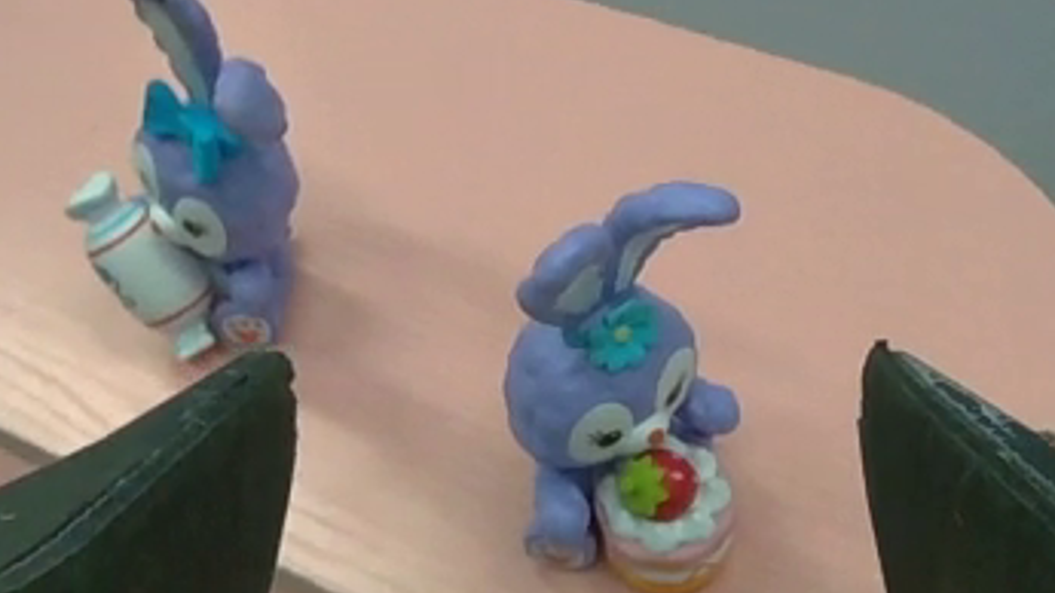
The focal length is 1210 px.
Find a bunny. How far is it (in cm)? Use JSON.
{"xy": [603, 383], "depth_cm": 20.3}
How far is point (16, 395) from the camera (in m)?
0.263
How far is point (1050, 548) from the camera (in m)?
0.087
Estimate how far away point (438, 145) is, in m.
0.311
